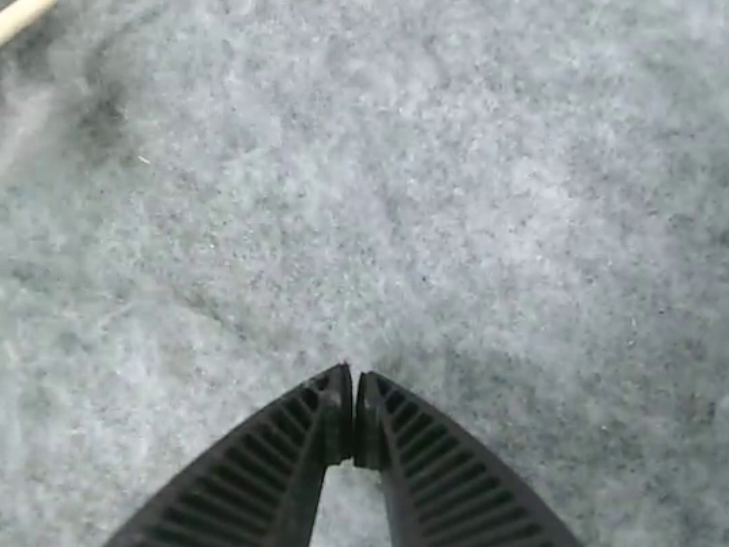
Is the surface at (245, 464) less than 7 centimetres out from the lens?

No

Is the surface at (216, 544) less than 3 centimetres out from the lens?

No

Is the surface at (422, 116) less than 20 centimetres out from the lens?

Yes

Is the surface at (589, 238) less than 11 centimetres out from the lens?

No

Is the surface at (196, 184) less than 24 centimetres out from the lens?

Yes

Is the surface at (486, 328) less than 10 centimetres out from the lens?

No

